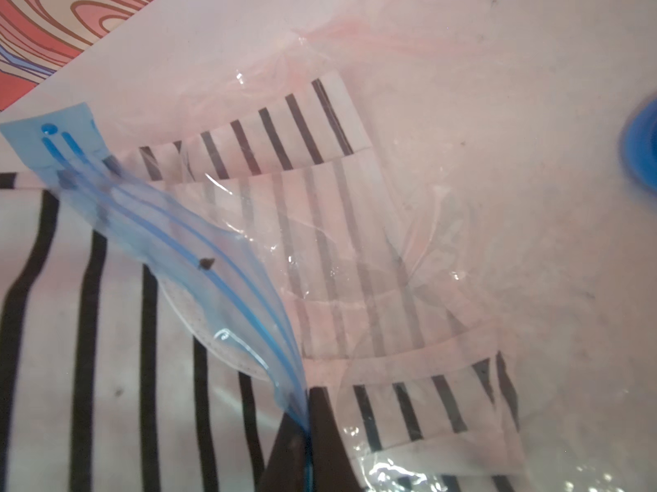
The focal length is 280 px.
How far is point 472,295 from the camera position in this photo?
5.57 inches

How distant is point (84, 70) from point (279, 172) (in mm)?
334

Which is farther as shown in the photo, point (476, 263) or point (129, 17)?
point (129, 17)

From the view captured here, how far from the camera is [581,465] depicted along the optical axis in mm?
118

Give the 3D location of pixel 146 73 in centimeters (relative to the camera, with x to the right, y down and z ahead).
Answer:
(-18.9, -16.6, 27.1)

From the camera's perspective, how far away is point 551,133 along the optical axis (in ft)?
0.48

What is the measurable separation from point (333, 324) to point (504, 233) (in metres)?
0.10

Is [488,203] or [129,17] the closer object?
[488,203]

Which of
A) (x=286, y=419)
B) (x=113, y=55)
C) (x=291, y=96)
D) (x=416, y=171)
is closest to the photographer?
(x=286, y=419)

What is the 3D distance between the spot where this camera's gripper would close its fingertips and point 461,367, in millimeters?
82

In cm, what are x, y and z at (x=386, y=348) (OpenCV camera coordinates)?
(3.0, 5.0, 14.8)

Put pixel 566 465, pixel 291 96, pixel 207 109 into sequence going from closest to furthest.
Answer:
pixel 566 465
pixel 291 96
pixel 207 109

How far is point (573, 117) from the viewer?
146mm

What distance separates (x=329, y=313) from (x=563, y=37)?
7.33 inches

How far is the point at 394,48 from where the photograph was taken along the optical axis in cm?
18.5

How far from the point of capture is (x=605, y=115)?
0.14 metres

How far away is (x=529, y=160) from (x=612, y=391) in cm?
10.0

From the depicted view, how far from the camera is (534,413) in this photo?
12.5cm

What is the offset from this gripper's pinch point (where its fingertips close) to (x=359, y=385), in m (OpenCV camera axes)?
(0.022, 0.018, 0.051)

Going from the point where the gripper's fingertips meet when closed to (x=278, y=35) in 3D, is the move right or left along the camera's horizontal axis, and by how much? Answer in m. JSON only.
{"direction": "left", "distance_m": 0.034}

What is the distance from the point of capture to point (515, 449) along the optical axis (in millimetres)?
125

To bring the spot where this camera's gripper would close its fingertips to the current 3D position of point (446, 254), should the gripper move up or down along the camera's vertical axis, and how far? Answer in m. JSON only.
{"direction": "up", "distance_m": 0.046}

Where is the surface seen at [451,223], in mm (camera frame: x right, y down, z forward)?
(64, -11, 150)

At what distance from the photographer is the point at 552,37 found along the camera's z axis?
0.519ft

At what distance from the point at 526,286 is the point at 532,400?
0.150 ft

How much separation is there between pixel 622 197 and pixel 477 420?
0.11 metres

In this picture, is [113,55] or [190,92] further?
[113,55]
